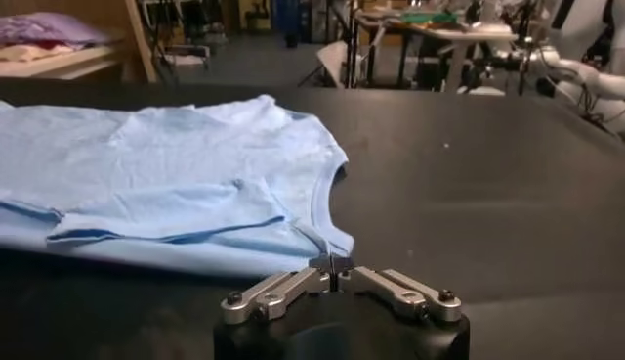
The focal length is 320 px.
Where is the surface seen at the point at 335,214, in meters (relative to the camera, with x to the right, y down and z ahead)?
(0.019, 0.029, 0.303)

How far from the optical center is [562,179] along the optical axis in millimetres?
365

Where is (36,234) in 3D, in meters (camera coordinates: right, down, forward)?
(-0.211, 0.038, 0.243)

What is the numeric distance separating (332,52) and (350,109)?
2.845 m

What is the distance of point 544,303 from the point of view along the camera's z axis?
222mm

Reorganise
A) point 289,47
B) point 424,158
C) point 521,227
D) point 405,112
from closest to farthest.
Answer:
point 521,227, point 424,158, point 405,112, point 289,47

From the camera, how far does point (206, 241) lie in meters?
0.237

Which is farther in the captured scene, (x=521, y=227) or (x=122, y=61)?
(x=122, y=61)

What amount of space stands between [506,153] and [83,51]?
116.7 cm

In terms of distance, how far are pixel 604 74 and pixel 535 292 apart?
5.098ft

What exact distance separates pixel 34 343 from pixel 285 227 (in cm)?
16.8

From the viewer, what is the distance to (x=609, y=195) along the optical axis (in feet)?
1.114

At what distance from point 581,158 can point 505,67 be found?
1142mm

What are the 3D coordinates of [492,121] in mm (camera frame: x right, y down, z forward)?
(281, -98, 510)

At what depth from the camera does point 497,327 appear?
0.206 metres

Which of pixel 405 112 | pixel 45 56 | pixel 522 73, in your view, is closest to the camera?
pixel 405 112

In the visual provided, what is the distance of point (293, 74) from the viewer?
154.22 inches

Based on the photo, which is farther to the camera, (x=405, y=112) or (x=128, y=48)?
(x=128, y=48)

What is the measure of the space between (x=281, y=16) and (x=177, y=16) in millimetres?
2344

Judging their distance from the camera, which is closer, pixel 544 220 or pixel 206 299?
pixel 206 299

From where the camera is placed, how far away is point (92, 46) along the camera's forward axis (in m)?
1.019

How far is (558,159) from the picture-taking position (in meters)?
0.407

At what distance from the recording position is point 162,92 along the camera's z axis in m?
0.604
